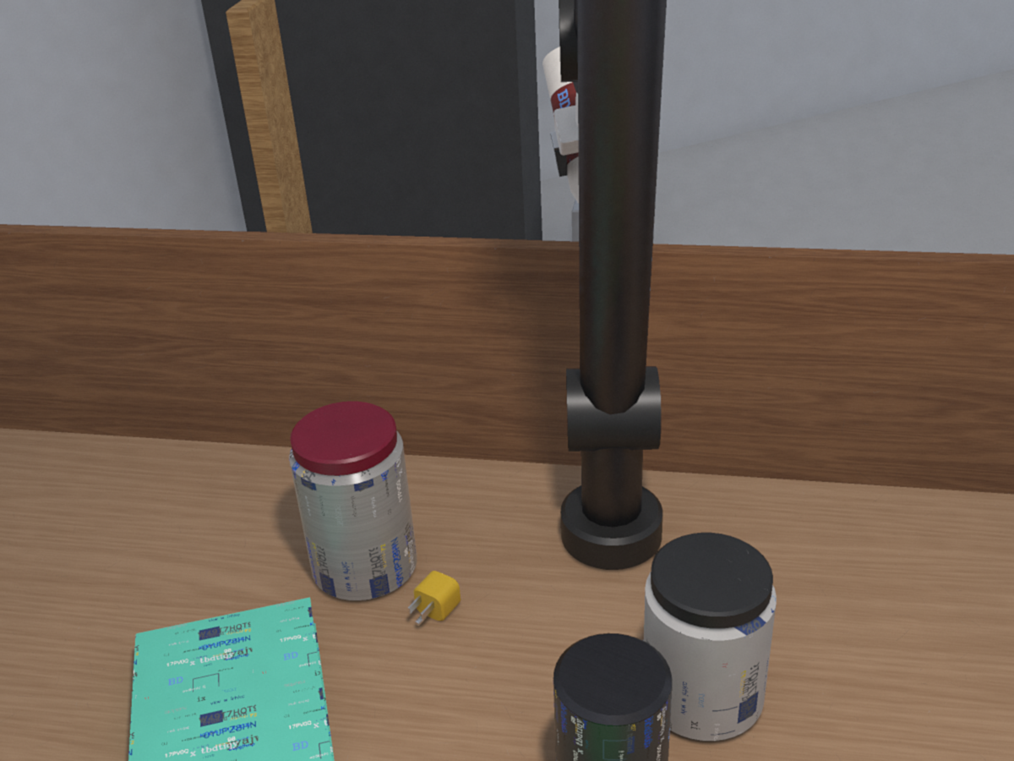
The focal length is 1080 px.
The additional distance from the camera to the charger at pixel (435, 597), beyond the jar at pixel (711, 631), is 6 inches.
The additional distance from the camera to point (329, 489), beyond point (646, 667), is 6 inches.
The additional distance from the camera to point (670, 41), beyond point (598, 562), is 110 inches.
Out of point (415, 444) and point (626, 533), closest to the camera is point (626, 533).
